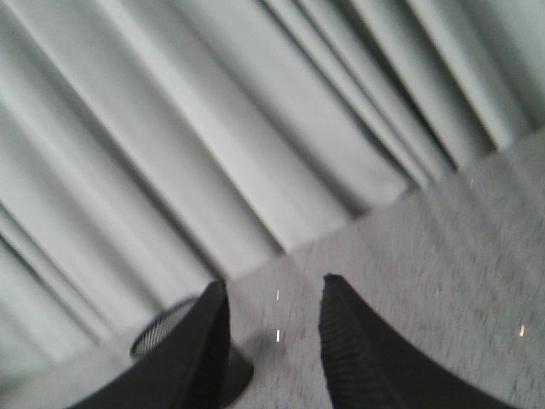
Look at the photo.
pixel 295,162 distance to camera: 66.1 cm
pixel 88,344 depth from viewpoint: 91.1 cm
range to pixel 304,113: 64.7 cm
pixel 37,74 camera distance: 70.5 cm
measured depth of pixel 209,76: 63.8 cm
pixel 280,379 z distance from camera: 41.0 cm
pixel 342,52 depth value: 58.3 cm
